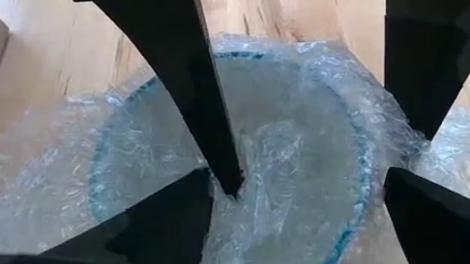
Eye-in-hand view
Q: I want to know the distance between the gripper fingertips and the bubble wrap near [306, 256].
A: About 2 cm.
